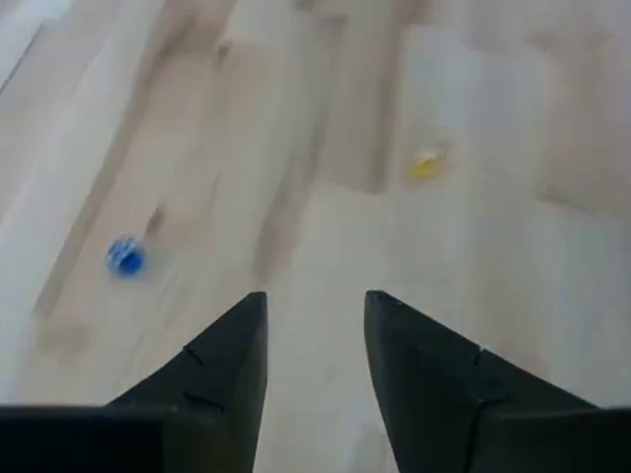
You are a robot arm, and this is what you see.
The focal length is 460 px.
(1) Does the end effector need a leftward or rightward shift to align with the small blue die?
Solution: left
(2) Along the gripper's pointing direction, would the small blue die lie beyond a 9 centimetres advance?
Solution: yep
